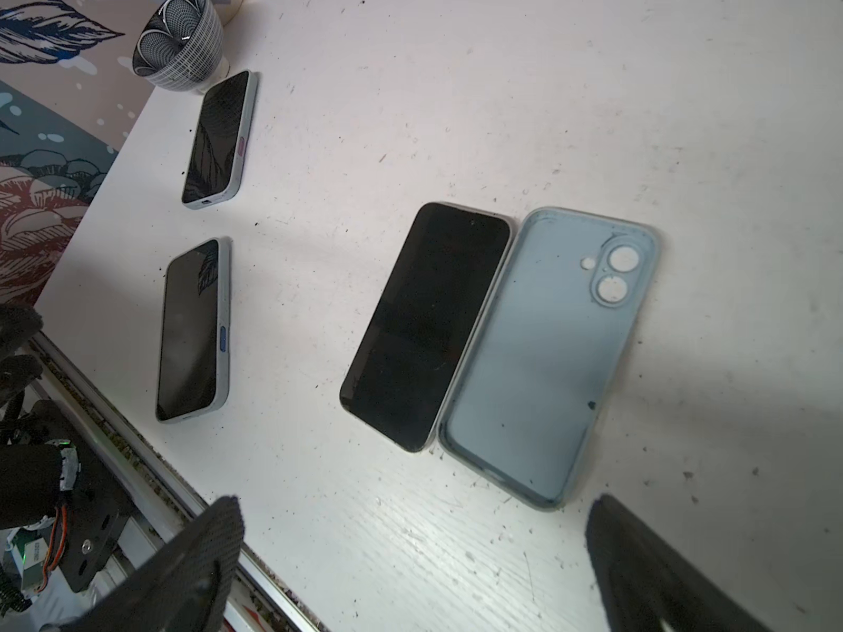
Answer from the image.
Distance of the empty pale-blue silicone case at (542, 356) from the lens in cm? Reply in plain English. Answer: The empty pale-blue silicone case at (542, 356) is at a depth of 20.1cm.
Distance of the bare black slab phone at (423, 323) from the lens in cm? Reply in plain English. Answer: The bare black slab phone at (423, 323) is at a depth of 23.0cm.
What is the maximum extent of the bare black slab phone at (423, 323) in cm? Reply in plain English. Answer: The physical length of the bare black slab phone at (423, 323) comes to roughly 14.7cm.
